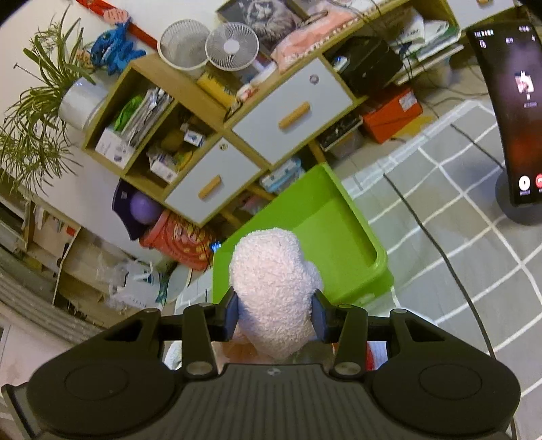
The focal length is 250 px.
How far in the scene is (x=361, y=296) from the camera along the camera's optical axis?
0.834ft

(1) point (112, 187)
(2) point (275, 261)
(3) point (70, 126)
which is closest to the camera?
(2) point (275, 261)

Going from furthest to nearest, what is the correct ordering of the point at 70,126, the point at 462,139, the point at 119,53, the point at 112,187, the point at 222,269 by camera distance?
1. the point at 112,187
2. the point at 70,126
3. the point at 119,53
4. the point at 222,269
5. the point at 462,139

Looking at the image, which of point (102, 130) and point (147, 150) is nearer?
point (102, 130)

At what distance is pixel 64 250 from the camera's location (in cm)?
140.6

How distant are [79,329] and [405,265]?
2.27m

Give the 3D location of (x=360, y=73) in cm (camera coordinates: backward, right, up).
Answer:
(-60.7, 26.1, 47.9)

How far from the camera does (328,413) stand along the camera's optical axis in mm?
41

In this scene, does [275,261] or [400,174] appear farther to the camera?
[400,174]

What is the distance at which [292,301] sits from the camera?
123 millimetres

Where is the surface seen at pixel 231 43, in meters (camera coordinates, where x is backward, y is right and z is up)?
(-0.669, -0.143, 0.654)

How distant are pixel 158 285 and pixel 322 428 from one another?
1.58 meters

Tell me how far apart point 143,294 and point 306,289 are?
1474mm

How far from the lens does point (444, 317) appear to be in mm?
199

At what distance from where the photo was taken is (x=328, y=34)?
0.57 m

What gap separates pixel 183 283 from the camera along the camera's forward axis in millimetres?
1342

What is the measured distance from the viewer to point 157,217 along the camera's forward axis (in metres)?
1.07

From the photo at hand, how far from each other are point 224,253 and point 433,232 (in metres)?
0.34

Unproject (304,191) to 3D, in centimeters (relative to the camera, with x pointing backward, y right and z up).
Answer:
(-39.0, 4.9, 6.8)

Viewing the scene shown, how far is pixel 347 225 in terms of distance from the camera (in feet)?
1.15

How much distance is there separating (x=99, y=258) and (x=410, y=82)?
72.44 inches

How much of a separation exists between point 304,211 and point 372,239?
0.19m

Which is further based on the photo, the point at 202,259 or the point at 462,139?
the point at 202,259
